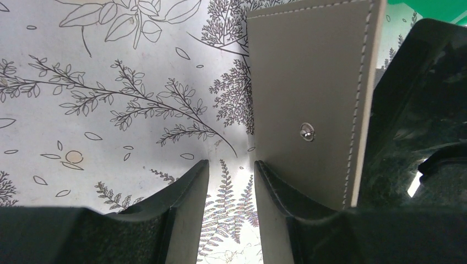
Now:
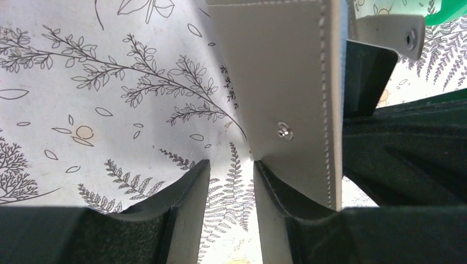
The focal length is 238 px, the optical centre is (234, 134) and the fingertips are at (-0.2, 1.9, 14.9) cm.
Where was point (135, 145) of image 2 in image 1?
[126, 166]
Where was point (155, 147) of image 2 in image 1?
[145, 168]
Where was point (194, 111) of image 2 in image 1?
[184, 132]
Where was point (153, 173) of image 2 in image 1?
[145, 193]
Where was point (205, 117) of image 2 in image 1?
[194, 136]
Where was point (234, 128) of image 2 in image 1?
[224, 146]
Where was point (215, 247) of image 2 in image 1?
[208, 260]
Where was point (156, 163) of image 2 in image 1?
[147, 182]
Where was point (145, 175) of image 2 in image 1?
[136, 195]
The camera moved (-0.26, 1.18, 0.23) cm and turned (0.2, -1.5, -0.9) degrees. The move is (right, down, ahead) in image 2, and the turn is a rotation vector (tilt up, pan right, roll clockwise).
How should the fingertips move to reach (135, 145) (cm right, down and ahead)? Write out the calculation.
In image 1: (126, 166)
Lens distortion: small
With the camera's turn undone = (126, 166) rotated by (-0.2, 1.5, 0.9) degrees = (133, 165)
Disparity in y = 165 - 145 = 20 px
Pixels from centre = 165 - 134 = 31 px
Depth = (focal length * move down - pixels from centre * move ahead) / disparity = (238 * 1.18 - 31 * 0.23) / 20 = (280.84 - 7.13) / 20 = 273.71 / 20 = 13.7 cm
Right of the camera = (x - centre x) * depth / focal length = (135 - 234) * 13.7 / 238 = -5.7 cm
Down from the camera = (y - centre y) * depth / focal length = (145 - 134) * 13.7 / 238 = 0.6 cm
From the fingertips = (right, down, depth) - fingertips = (-5.7, 0.6, 13.7) - (-0.2, 1.9, 14.9) = (-5.5, -1.3, -1.2) cm
Would closing now pinch that exact spot? no
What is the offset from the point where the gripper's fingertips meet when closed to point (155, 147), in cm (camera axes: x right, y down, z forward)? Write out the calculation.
In image 1: (145, 168)
Lens distortion: small
With the camera's turn undone = (145, 168) rotated by (-0.2, 1.5, 0.9) degrees = (151, 167)
Disparity in y = 167 - 147 = 20 px
Pixels from centre = 167 - 134 = 33 px
Depth = (focal length * move down - pixels from centre * move ahead) / disparity = (238 * 1.18 - 33 * 0.23) / 20 = (280.84 - 7.59) / 20 = 273.25 / 20 = 13.7 cm
Right of the camera = (x - centre x) * depth / focal length = (155 - 234) * 13.7 / 238 = -4.5 cm
Down from the camera = (y - centre y) * depth / focal length = (147 - 134) * 13.7 / 238 = 0.7 cm
From the fingertips = (right, down, depth) - fingertips = (-4.5, 0.7, 13.7) - (-0.2, 1.9, 14.9) = (-4.3, -1.2, -1.2) cm
Would closing now pinch that exact spot? maybe
